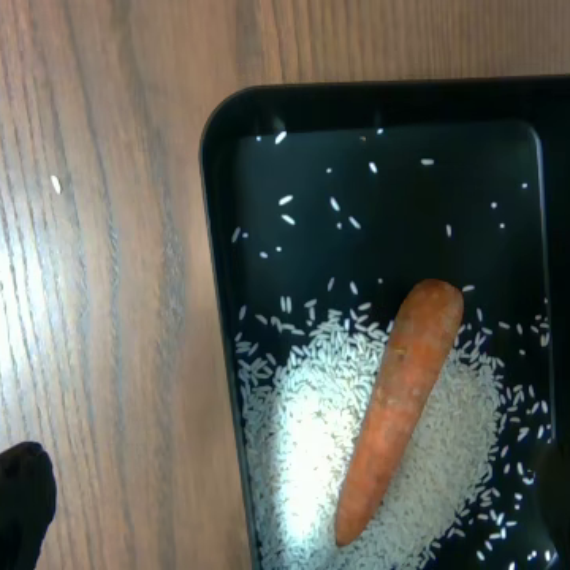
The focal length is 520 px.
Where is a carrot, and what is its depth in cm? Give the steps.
Pixel: (429, 317)
Endpoints: (369, 406), (415, 422)
Size in the image = sqrt((415 - 369)^2 + (422 - 406)^2) = 49 px
Actual size: about 2.1 cm
Depth = focal length * actual size / size in the image = 520 * 2.1 / 49 = 22.3 cm
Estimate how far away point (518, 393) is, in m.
0.270
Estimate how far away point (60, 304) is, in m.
0.215
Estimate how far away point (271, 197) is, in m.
0.227
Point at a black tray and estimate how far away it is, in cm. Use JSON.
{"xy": [520, 136], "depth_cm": 25.6}
